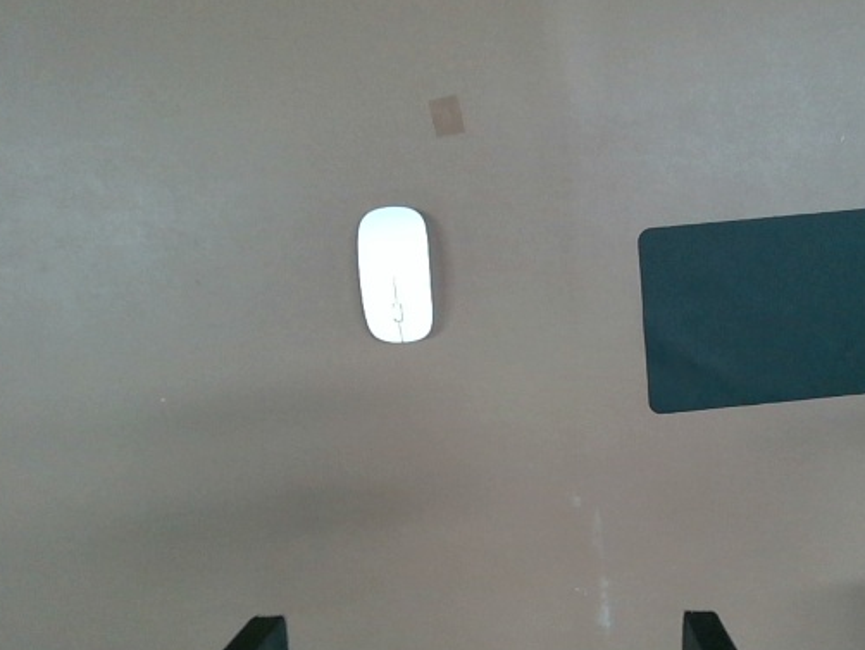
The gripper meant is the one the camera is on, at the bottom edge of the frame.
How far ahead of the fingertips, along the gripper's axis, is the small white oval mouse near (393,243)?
Still 40.9 centimeters.
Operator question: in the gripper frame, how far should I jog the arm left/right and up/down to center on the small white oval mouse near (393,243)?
You'd move 10.5 centimeters left and 13.5 centimeters up.
